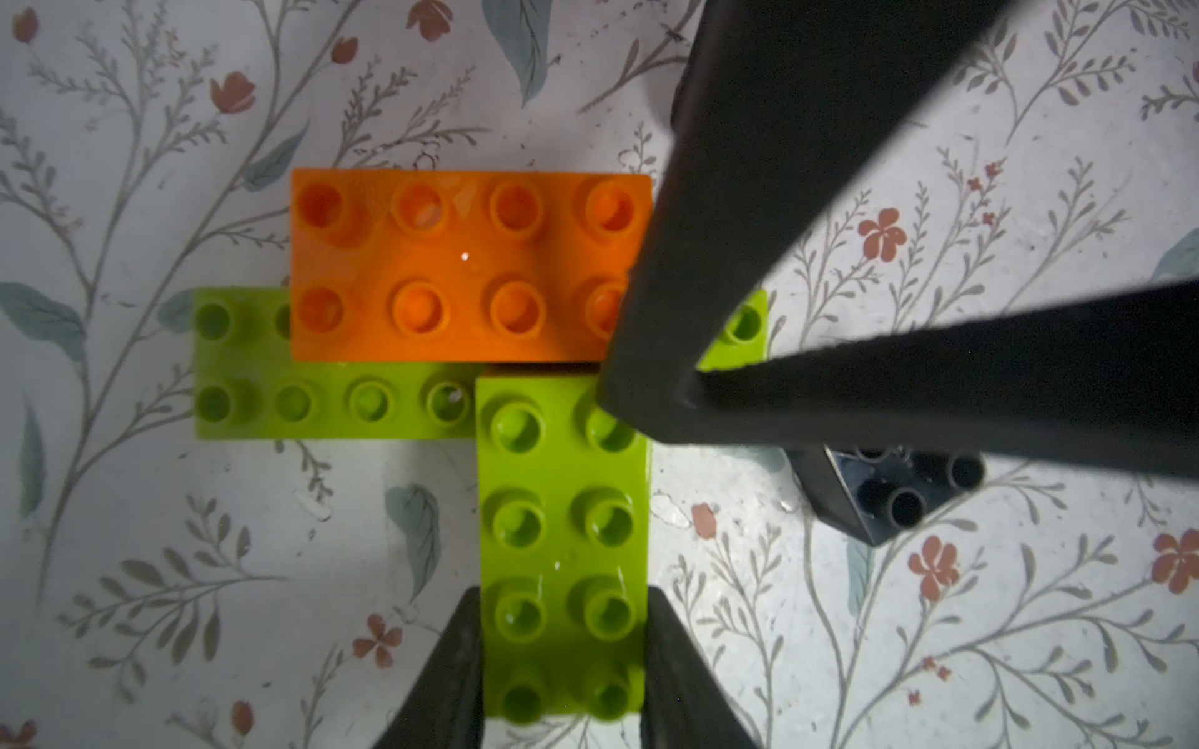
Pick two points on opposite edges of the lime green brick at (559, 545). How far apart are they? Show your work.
True span ≈ 2.9 cm
Edge pixels: (481, 547), (647, 543)
Apparent span = √((647 - 481)² + (547 - 543)²) = 166 px
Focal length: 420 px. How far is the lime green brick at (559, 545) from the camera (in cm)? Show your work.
Distance from the camera = focal length × true span / apparent span = 420 × 2.9 / 166 = 7.3 cm
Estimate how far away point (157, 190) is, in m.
0.105
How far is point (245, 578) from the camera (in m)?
0.103
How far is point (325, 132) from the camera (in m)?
0.106
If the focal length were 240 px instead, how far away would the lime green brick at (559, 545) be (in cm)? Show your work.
Distance from the camera = focal length × true span / apparent span = 240 × 2.9 / 166 = 4.2 cm
